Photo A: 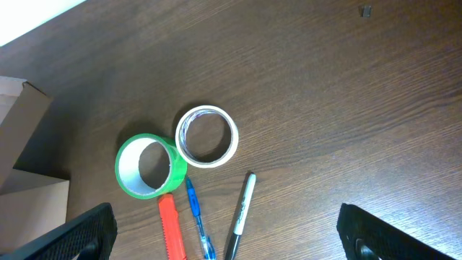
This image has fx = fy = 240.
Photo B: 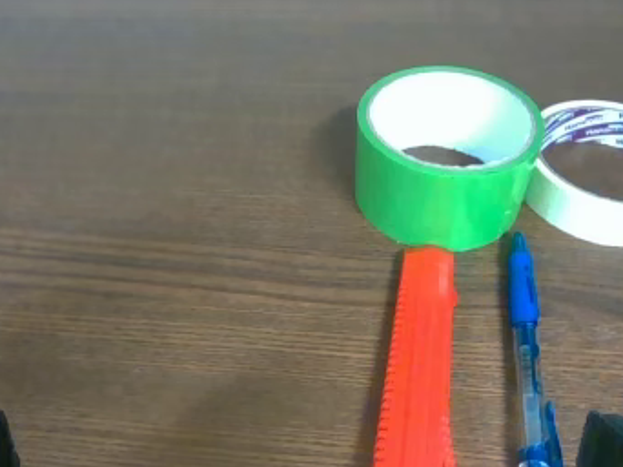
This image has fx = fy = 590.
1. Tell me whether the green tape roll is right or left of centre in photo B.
right
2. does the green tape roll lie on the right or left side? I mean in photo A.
left
